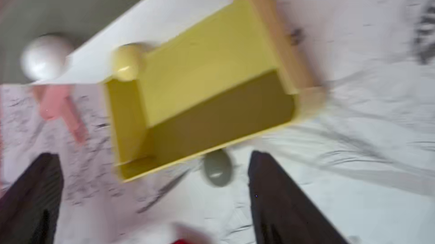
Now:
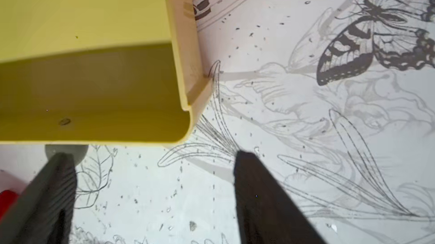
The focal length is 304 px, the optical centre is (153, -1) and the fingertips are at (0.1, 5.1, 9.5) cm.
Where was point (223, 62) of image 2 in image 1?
[328, 72]
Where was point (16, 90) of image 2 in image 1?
[171, 142]
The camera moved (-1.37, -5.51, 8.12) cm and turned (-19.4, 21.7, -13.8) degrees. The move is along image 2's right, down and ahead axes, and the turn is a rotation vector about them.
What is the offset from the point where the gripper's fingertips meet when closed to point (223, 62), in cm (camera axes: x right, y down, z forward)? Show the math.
Match in image 1: (328, 72)
Lens distortion: small
With the camera's turn undone = (328, 72) rotated by (19.4, -21.7, 13.8) degrees = (187, -14)
Disparity in y = -14 − 62 = -76 px
Pixels from centre = -14 − (-1) = -13 px
Depth = (focal length × move down − pixels from centre × move ahead) / disparity = (304 × (-5.51) − (-13) × 8.12) / (-76) = (-1675.04 − (-105.56)) / (-76) = -1569.48 / (-76) = 20.7 cm
Right of the camera ≈ 4.7 cm
Down from the camera ≈ 4.0 cm
From the fingertips = (right, down, depth) − fingertips = (4.7, 4.0, 20.7) − (0.1, 5.1, 9.5) = (4.6, -1.1, 11.2) cm
Between the fingers? no
